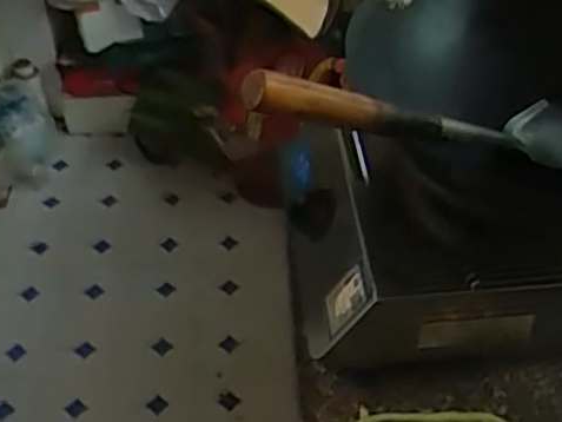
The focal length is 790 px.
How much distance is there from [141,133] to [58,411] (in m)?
0.73

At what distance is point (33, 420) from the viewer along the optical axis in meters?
1.54

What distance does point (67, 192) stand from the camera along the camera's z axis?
2.00 meters

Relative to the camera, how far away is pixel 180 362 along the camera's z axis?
160.7cm

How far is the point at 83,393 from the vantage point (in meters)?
1.58

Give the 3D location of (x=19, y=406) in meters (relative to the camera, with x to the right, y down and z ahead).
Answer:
(-0.510, 0.381, 1.565)

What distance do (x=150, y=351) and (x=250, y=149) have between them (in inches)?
20.03

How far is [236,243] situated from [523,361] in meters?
1.18

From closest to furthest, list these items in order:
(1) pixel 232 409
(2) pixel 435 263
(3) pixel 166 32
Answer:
(2) pixel 435 263
(1) pixel 232 409
(3) pixel 166 32

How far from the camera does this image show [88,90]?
2.06 meters

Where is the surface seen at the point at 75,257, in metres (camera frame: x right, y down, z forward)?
(-0.469, 0.107, 1.830)

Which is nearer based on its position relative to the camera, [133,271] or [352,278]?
[352,278]

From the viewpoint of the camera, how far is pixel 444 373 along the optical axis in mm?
702

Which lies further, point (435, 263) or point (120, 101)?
point (120, 101)

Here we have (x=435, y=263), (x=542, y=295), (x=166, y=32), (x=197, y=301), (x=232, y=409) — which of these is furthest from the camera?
(x=166, y=32)

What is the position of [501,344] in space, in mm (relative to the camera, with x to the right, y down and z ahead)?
(193, 117, 688)

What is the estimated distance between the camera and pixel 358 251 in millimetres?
695

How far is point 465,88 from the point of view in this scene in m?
0.79

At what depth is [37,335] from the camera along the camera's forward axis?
167.2cm

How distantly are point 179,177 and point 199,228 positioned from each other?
183 millimetres

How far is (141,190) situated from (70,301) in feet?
1.16

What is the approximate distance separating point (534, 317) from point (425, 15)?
1.005 feet

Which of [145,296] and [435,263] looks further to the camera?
[145,296]
